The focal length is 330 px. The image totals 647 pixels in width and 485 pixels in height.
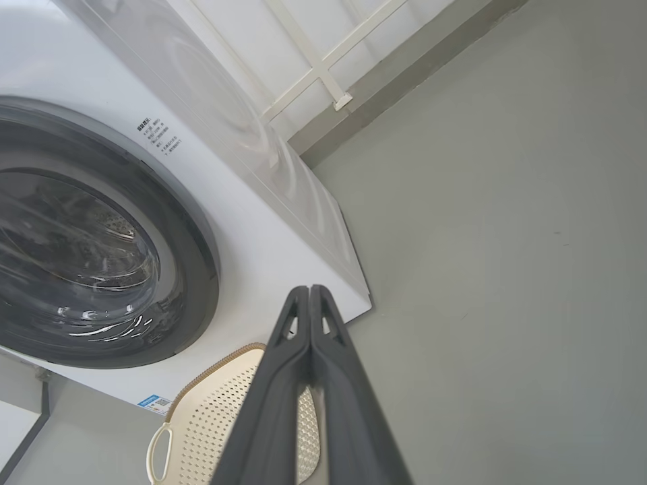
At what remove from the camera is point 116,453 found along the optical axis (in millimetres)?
883

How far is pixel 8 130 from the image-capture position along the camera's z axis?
314 mm

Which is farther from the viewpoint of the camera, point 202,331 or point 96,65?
point 202,331

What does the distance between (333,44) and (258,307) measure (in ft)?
3.11

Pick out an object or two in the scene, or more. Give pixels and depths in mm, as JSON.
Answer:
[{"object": "basket", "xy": [205, 417], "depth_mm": 643}]

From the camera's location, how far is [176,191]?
39.6 cm

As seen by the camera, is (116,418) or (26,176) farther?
(116,418)

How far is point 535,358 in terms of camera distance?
1.429 feet

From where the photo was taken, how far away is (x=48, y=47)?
11.98 inches

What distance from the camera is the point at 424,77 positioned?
1137 mm

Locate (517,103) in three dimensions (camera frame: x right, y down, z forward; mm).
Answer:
(431, -311, 764)

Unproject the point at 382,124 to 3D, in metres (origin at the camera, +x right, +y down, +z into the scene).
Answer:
(0.194, -0.395, 1.120)

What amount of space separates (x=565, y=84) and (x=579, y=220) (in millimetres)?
375

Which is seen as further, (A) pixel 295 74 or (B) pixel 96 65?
(A) pixel 295 74

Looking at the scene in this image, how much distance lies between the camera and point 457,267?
59.2 centimetres

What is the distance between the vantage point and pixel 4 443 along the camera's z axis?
51.90 inches

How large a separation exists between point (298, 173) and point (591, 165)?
505 millimetres

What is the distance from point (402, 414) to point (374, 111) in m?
0.97
